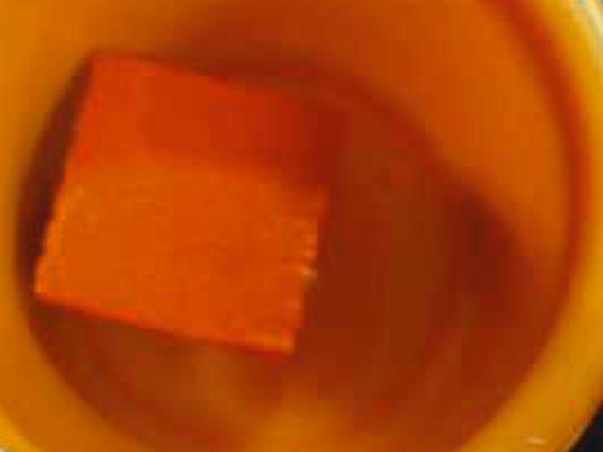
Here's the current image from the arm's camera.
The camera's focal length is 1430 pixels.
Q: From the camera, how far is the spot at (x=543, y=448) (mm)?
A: ~108 millimeters.
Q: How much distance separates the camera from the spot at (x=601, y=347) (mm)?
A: ~108 millimeters.
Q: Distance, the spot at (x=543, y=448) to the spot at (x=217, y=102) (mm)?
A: ~45 millimeters.
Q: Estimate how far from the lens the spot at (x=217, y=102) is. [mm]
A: ~131 millimeters.
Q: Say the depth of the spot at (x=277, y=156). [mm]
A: ~128 millimeters.
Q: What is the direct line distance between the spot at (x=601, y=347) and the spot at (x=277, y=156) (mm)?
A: ~35 millimeters.
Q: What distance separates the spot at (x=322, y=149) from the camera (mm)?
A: ~133 millimeters.
